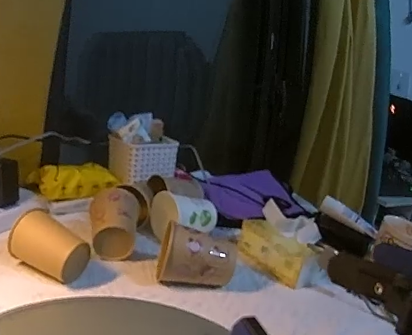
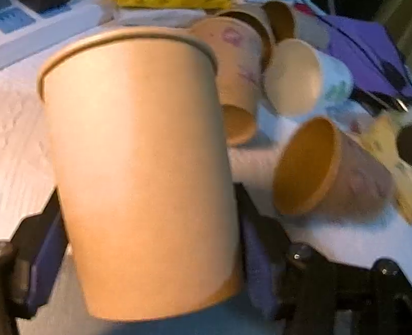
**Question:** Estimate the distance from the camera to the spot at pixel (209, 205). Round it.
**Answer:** approx. 8 cm

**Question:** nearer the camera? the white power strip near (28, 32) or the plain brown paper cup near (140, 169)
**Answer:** the plain brown paper cup

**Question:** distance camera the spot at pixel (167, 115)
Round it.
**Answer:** approx. 8 cm

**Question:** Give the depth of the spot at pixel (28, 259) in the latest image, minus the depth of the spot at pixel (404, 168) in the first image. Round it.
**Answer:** -152 cm

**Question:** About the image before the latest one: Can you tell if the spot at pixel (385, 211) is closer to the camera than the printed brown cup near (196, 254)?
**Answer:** nope

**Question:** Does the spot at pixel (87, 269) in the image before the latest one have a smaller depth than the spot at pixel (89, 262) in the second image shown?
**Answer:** nope

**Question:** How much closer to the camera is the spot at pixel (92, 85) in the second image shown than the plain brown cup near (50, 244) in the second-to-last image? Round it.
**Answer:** 27 cm

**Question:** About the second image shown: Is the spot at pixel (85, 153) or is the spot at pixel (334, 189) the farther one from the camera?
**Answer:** the spot at pixel (334, 189)

